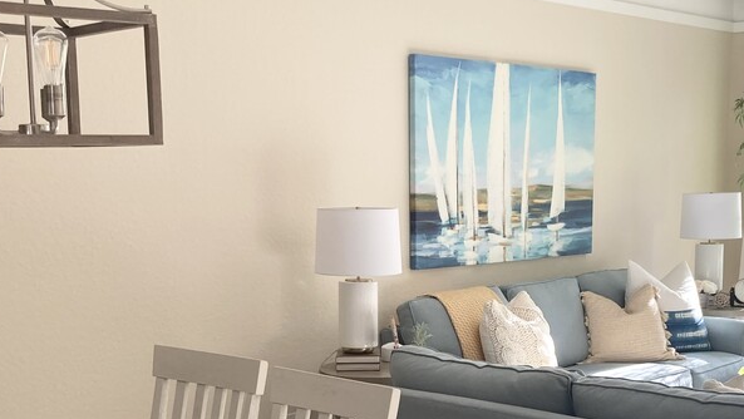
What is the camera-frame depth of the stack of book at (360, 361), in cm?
467.2
